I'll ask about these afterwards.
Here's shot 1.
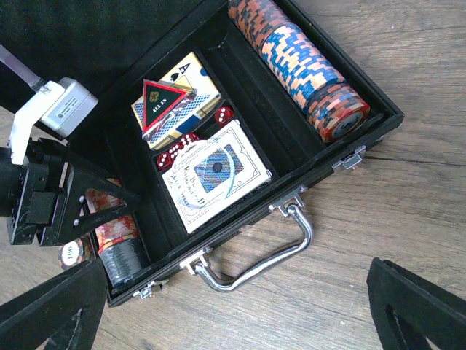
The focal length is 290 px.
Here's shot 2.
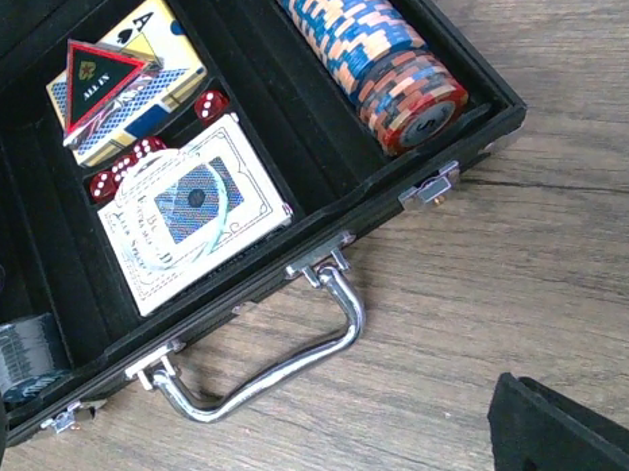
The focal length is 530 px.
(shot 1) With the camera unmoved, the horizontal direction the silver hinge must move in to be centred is left.
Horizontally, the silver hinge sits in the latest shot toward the right.
